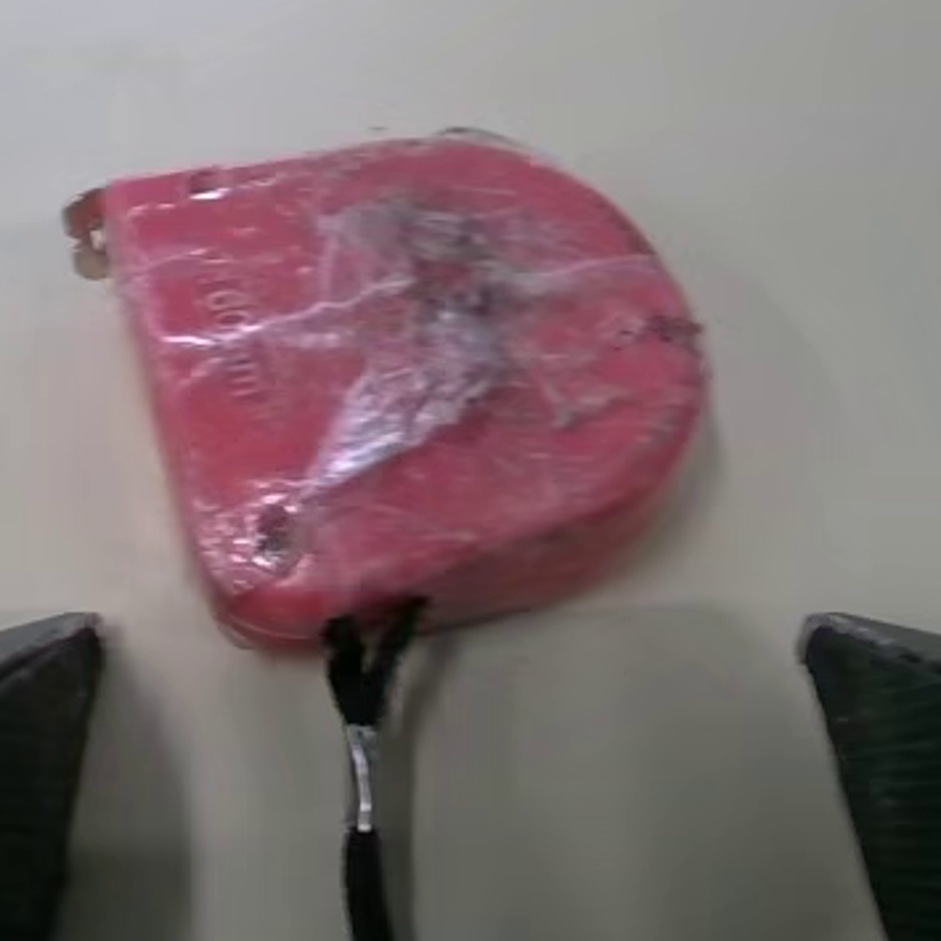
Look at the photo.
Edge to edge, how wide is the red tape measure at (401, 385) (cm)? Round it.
6
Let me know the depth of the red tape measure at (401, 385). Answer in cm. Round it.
10
